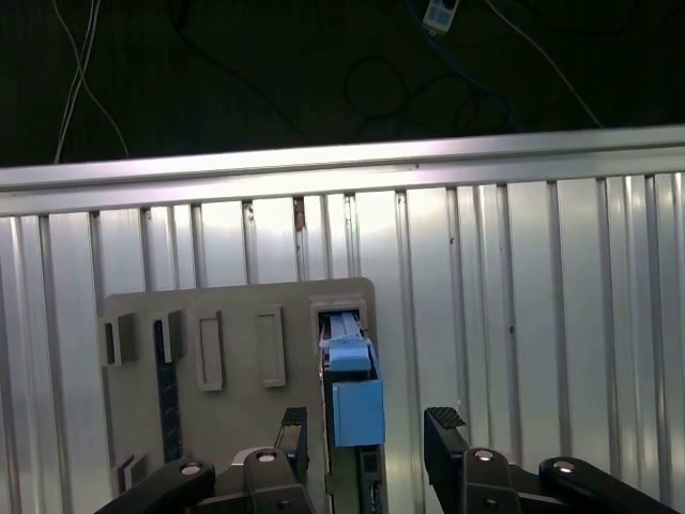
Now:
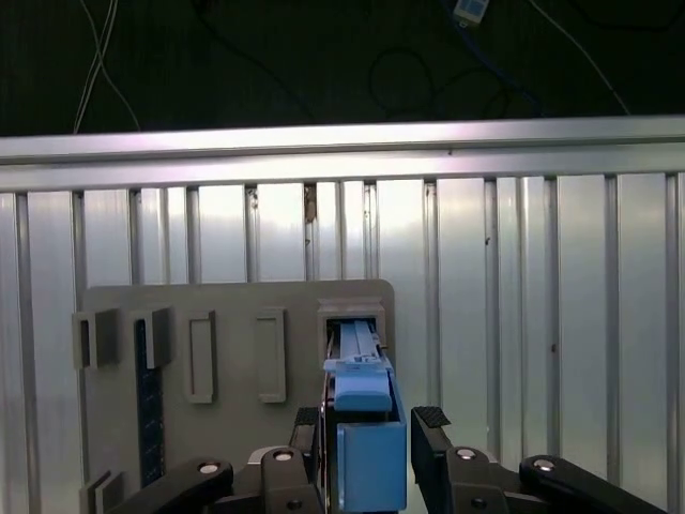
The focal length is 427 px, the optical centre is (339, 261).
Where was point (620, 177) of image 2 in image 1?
[559, 182]
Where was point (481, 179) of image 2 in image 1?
[443, 188]
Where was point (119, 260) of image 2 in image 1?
[133, 270]
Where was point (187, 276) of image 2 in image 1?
[194, 282]
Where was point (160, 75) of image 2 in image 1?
[142, 89]
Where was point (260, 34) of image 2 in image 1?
[239, 47]
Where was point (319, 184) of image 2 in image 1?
[306, 198]
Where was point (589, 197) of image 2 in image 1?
[534, 200]
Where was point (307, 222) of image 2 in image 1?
[297, 230]
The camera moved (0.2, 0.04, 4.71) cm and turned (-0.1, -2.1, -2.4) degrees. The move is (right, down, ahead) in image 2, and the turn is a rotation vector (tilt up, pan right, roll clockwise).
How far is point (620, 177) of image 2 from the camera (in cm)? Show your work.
Match in image 1: (559, 182)
Lens distortion: small
With the camera's turn undone = (559, 182) rotated by (0.1, 2.1, 2.4) degrees = (582, 189)
Disparity in x = 582 - 620 = -38 px
Pixels from centre = 582 - 339 = 243 px
Depth = (focal length · move right - pixels from centre · move ahead) / disparity = (427 · 0.2 - 243 · 4.71) / (-38) = (85.4 - 1144.53) / (-38) = -1059.13 / (-38) = 27.9 cm
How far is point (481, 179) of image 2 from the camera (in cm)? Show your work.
Match in image 1: (443, 188)
Lens distortion: small
With the camera's turn undone = (443, 188) rotated by (0.1, 2.1, 2.4) degrees = (463, 191)
Disparity in x = 463 - 481 = -18 px
Pixels from centre = 463 - 339 = 124 px
Depth = (focal length · move right - pixels from centre · move ahead) / disparity = (427 · 0.2 - 124 · 4.71) / (-18) = (85.4 - 584.04) / (-18) = -498.64 / (-18) = 27.7 cm
